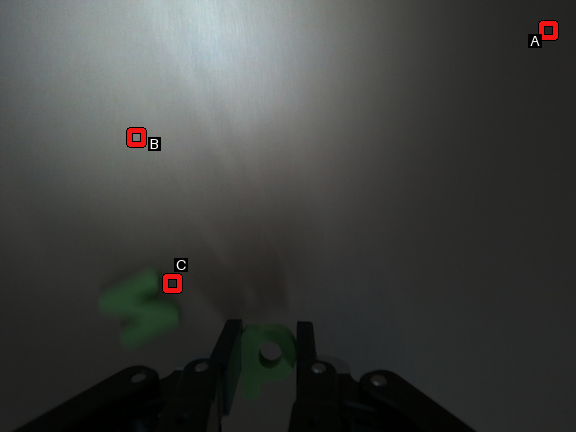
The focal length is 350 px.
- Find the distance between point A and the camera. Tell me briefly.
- Somewhere near 174 mm.
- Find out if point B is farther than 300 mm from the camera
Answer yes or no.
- no
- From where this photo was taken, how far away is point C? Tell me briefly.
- About 176 mm from the camera.
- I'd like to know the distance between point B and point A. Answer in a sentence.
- I get 211 mm.
